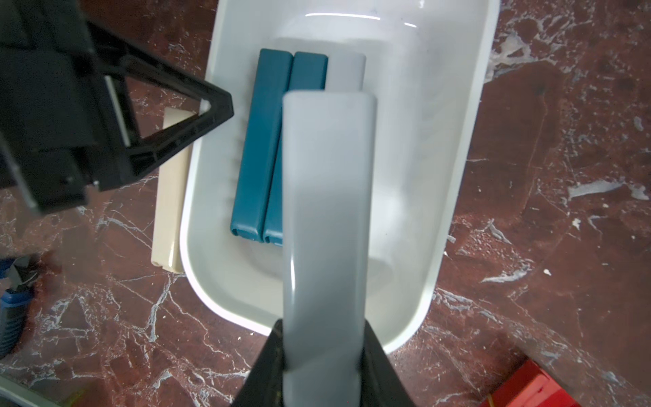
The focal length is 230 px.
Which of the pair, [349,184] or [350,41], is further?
[350,41]

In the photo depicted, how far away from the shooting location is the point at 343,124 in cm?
6.3

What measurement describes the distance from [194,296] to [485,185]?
11.58 inches

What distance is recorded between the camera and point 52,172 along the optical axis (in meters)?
0.074

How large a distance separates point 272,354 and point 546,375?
0.217 m

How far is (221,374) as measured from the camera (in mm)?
242

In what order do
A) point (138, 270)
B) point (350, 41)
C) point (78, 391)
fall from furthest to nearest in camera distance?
point (78, 391), point (138, 270), point (350, 41)

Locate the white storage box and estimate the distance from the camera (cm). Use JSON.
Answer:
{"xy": [458, 176], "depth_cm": 12.8}

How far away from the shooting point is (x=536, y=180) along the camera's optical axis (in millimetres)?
178

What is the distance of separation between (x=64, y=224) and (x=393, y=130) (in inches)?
15.18

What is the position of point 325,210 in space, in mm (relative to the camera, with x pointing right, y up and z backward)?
(2, -3, -66)

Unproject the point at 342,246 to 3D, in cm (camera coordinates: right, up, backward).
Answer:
(0.7, -1.3, -6.8)

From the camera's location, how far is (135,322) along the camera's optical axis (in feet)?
0.854

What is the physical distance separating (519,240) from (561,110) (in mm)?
97

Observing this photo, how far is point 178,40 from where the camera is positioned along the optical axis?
23.1cm

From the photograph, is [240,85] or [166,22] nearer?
[240,85]

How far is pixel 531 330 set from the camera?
0.185m

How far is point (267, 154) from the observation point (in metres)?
0.175
